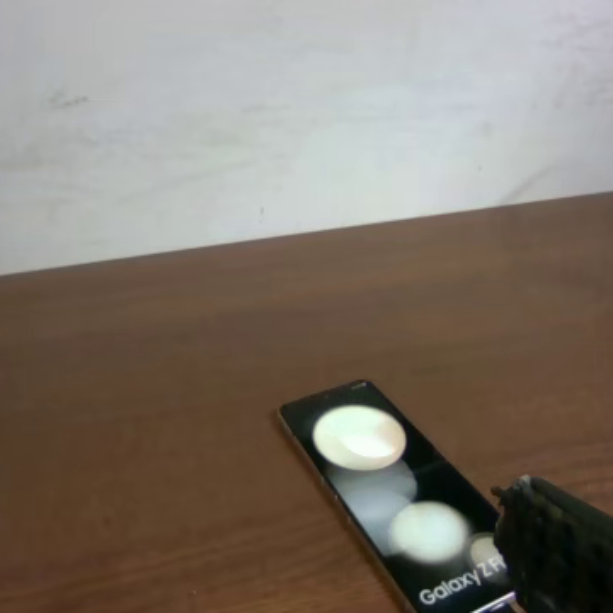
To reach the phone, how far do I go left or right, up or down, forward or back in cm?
right: 8.7, down: 15.1, forward: 13.8

